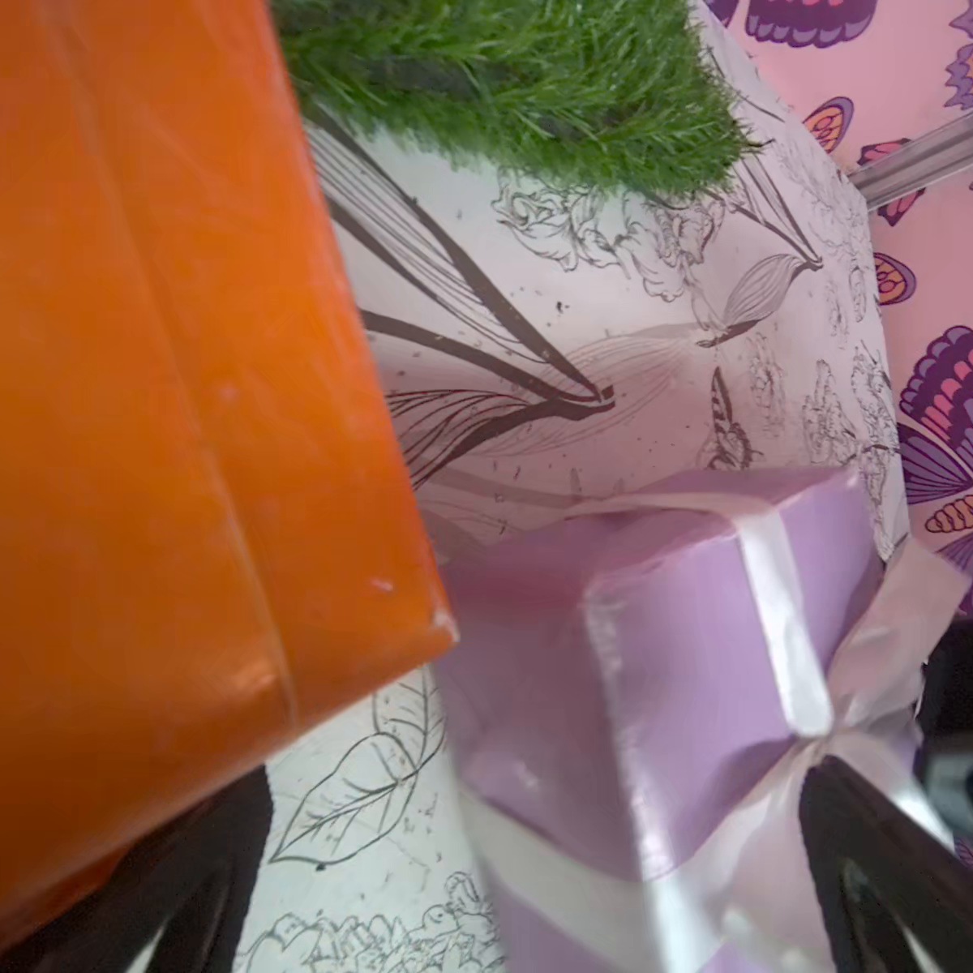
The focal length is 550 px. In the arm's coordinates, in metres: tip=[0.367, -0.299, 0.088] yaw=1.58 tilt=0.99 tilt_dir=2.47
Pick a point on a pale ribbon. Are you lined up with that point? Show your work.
Pale ribbon: at (739, 897)
Where the gripper would land if it went straight down: (349, 726)
Gap right in the picture ≈ 0.056 m
Gap up in the picture ≈ -0.031 m
Picture right, in the arm's axes = (cos(yaw), sin(yaw)) = (cos(1.58), sin(1.58)) = (-0.009, 1.000)
Picture up, in the arm's axes = (-sin(yaw), cos(yaw)) = (-1.000, -0.009)
Move = gap right × picture right + gap up × picture up = 0.056 × (-0.009, 1.000) + (-0.031) × (-1.000, -0.009) = (0.030, 0.056) m
Goal = tip + move = (0.367, -0.299) + (0.030, 0.056) = (0.397, -0.243) m
Length of the move = √(0.030² + 0.056²) = 0.064 m
Lined up (within 0.02 m)? 0.064 ≥ 0.02, so no
